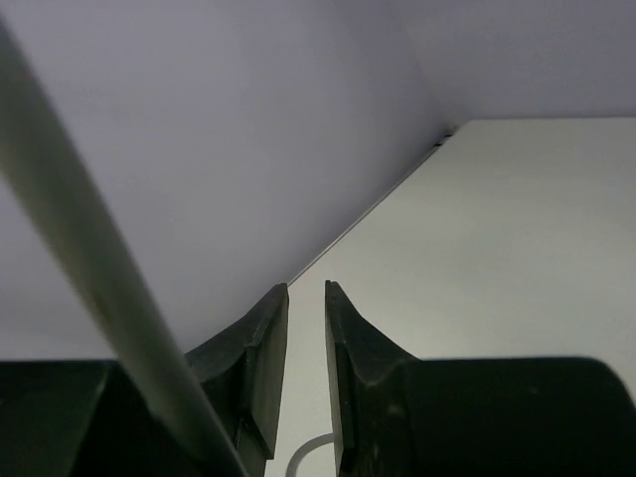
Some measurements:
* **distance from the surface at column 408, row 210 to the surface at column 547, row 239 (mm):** 236
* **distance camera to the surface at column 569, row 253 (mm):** 404
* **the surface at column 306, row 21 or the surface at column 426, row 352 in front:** surface at column 426, row 352
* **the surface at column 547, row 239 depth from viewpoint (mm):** 433
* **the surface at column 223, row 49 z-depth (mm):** 605
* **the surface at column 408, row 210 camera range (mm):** 638
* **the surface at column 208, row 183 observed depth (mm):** 642
